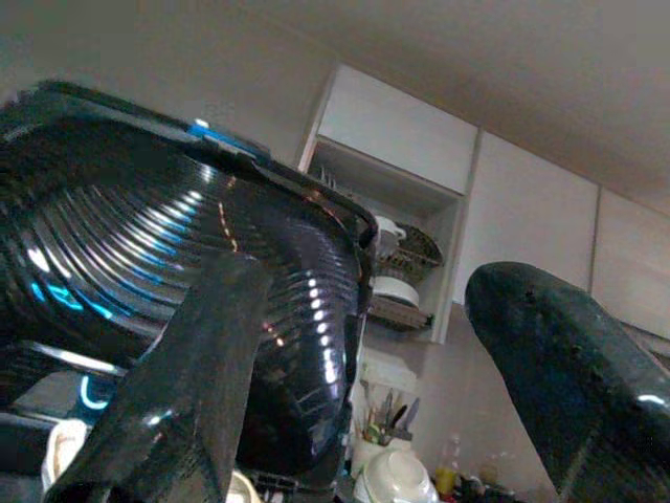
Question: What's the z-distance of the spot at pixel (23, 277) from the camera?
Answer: about 37.9 centimeters

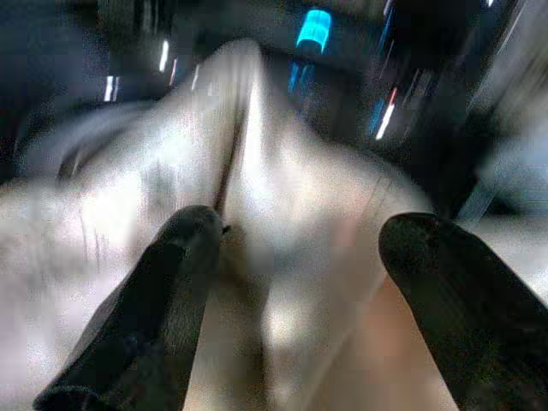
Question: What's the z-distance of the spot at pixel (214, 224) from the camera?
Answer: about 9.4 centimeters

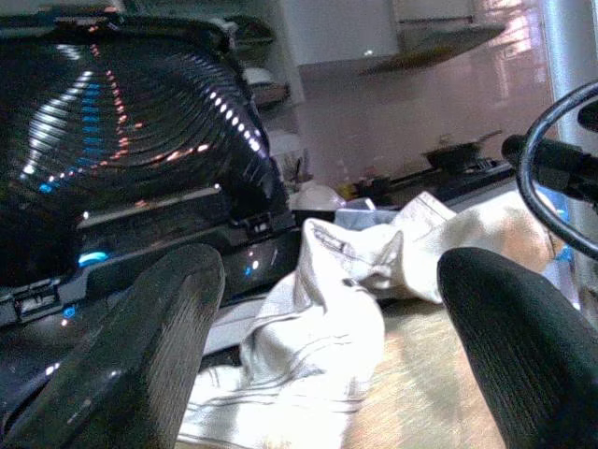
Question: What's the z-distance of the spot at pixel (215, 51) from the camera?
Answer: about 57.6 centimeters

